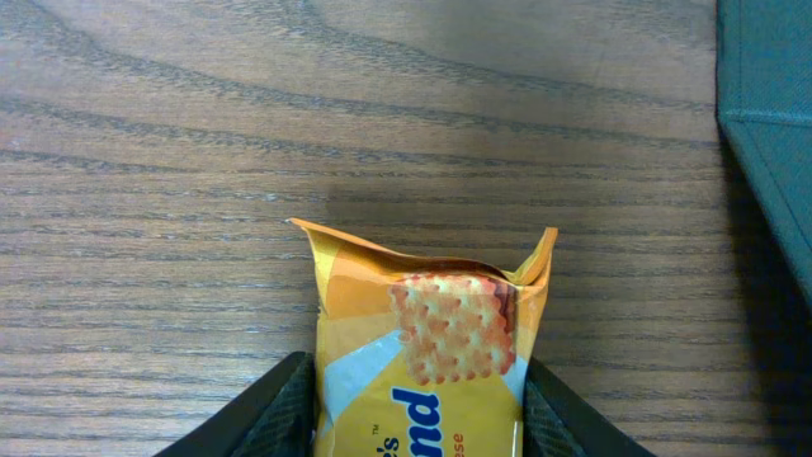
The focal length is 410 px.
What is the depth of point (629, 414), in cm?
10.7
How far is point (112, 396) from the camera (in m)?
0.107
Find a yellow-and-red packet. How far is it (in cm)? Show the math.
Position in the image: (429, 319)
Opposite edges: (317, 338), (531, 346)
Span in the image = √((531 - 317)² + (346 - 338)²) = 214 px
Physical span ≈ 4.3 cm
Distance from the camera = focal length × physical span / span in the image = 410 × 4.3 / 214 = 8.2 cm
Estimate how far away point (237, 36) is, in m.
0.120
